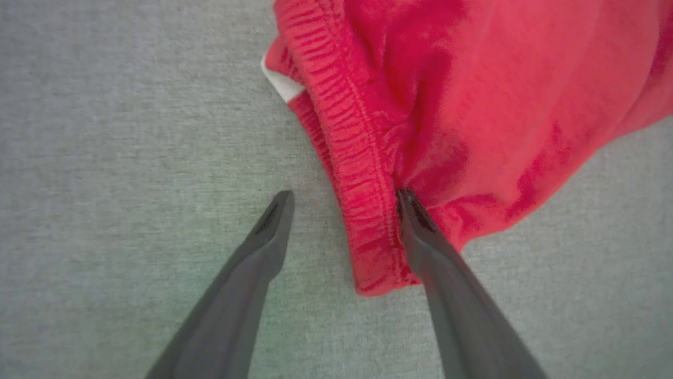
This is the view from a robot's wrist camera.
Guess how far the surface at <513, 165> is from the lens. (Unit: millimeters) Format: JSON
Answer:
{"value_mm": 98}
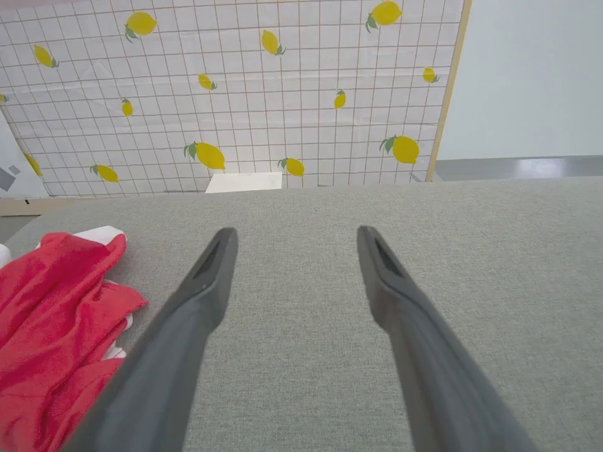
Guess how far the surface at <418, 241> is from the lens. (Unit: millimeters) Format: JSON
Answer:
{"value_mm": 324}
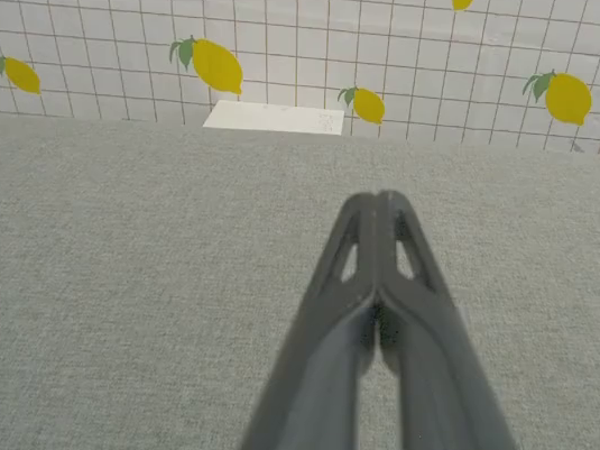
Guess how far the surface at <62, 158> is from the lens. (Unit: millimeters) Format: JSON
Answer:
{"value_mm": 379}
